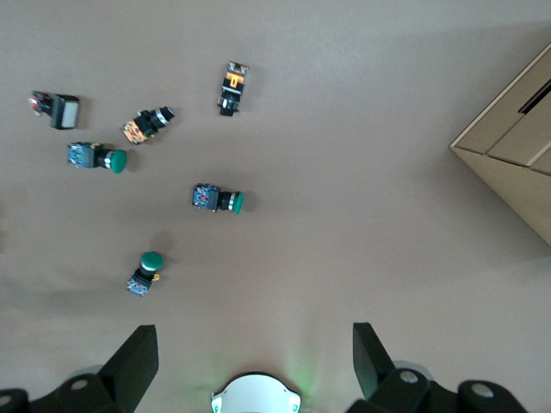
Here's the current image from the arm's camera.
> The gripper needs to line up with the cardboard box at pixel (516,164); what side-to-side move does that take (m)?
Right by 0.299 m.
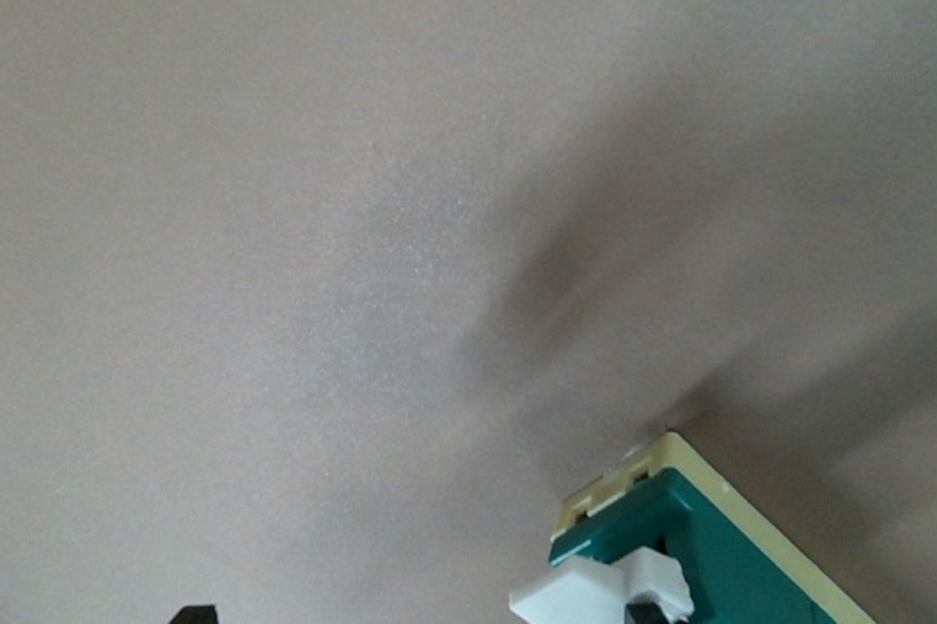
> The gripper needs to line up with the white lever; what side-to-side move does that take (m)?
Right by 0.038 m.
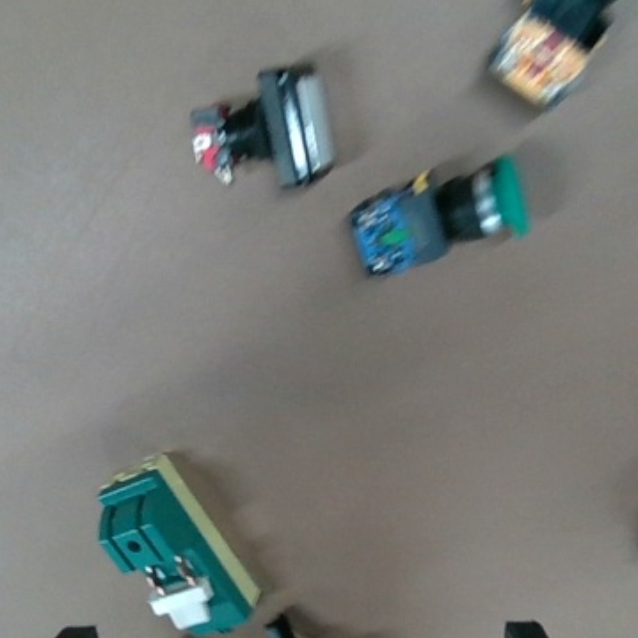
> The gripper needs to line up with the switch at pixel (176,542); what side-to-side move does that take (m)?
Left by 0.089 m.
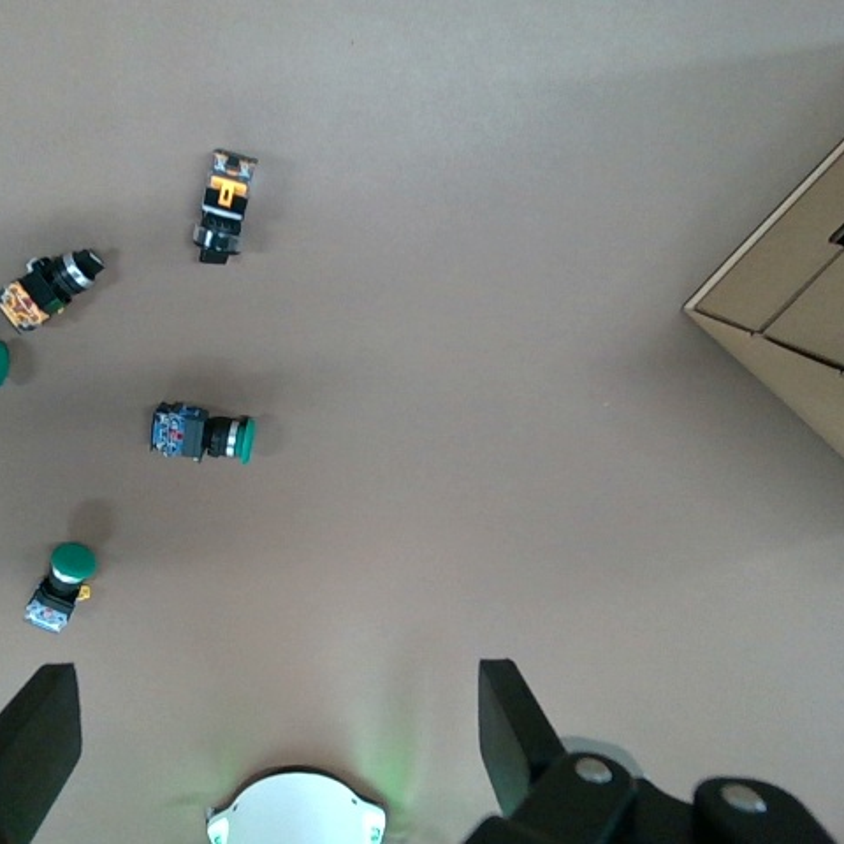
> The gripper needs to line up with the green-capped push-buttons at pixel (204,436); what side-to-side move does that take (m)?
Left by 0.079 m.
